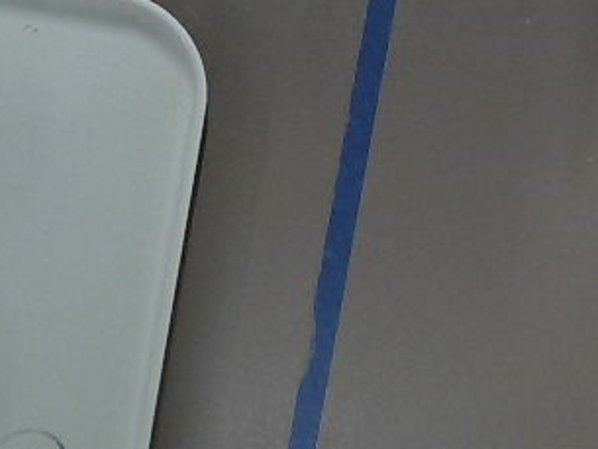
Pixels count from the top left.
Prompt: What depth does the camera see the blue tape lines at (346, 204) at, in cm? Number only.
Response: 33.3

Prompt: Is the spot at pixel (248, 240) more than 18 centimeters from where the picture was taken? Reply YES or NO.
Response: YES

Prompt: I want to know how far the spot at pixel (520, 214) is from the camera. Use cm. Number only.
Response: 33.1

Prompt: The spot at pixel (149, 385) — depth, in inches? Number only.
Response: 13.3

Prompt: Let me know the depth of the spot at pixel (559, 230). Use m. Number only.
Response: 0.331

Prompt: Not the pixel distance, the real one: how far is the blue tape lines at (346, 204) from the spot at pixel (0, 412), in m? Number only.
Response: 0.145

